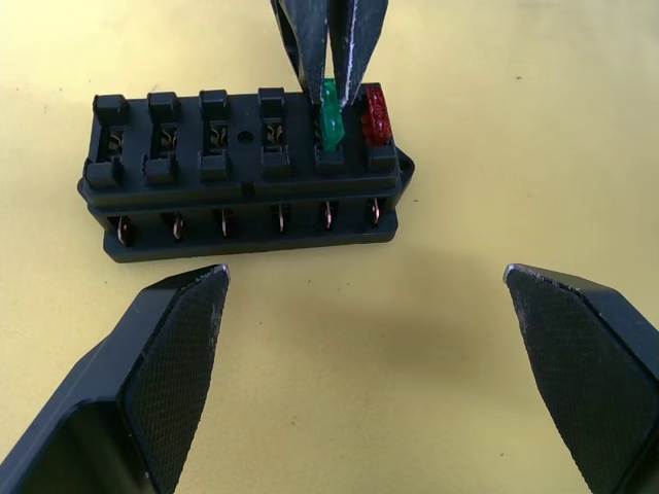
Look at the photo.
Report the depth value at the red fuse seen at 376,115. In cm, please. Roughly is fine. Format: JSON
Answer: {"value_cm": 12}
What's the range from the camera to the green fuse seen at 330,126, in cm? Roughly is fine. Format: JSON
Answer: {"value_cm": 12}
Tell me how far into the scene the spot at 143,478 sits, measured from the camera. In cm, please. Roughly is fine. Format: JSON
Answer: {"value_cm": 6}
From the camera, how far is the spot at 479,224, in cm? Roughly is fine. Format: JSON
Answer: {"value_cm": 14}
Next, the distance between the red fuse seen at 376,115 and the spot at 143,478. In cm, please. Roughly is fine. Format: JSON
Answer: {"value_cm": 11}
